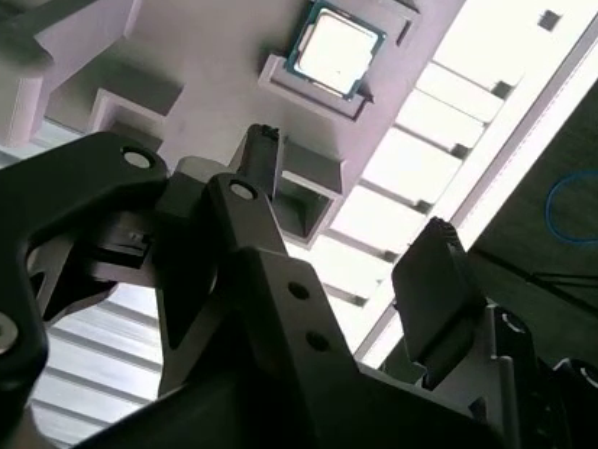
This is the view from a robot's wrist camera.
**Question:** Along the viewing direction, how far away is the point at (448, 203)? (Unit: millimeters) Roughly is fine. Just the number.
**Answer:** 341

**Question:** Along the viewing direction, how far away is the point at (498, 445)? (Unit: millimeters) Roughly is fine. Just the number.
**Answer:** 85

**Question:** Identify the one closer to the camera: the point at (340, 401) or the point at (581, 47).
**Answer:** point at (340, 401)

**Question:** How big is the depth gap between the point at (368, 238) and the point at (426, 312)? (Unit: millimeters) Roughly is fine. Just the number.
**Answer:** 217

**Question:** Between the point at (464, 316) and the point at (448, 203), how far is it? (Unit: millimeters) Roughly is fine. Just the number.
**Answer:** 220

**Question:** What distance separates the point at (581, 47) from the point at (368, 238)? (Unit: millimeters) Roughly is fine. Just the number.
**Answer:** 156

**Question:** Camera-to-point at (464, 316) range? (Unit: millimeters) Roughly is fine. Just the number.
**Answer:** 129

